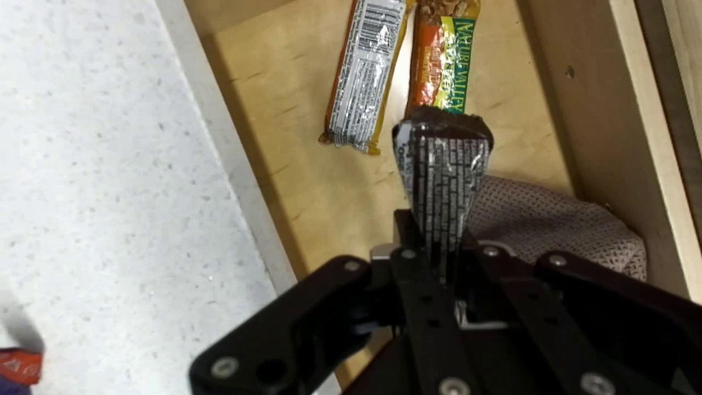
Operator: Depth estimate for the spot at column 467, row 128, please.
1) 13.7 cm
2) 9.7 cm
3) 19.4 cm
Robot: 1
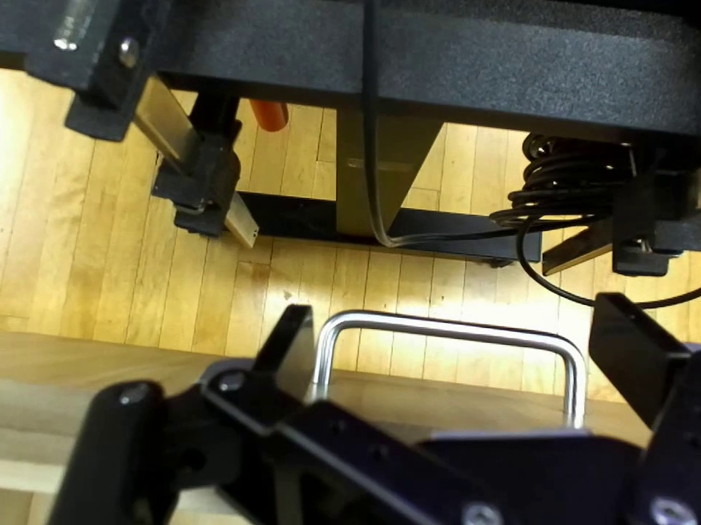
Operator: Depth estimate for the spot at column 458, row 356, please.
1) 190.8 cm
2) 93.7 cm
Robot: 2
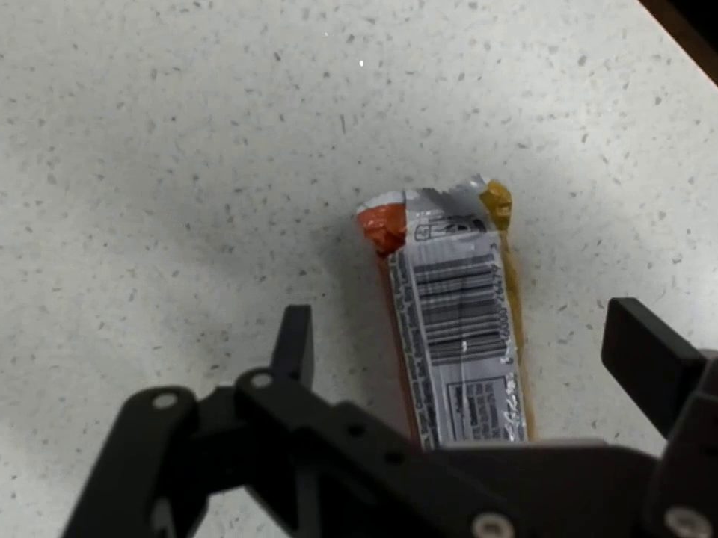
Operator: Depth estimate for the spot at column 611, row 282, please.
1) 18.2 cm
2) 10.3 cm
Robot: 1
